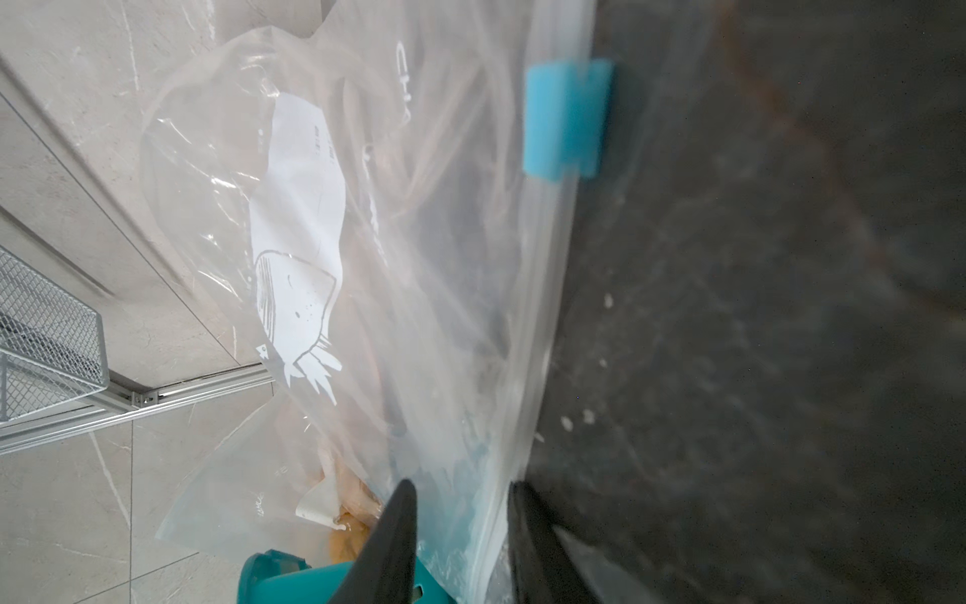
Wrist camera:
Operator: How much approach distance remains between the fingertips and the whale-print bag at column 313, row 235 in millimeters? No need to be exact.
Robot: 101 millimetres
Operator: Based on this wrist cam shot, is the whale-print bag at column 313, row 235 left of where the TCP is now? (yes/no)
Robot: yes
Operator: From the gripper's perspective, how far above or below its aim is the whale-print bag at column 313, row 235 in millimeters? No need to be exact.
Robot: up 40 millimetres
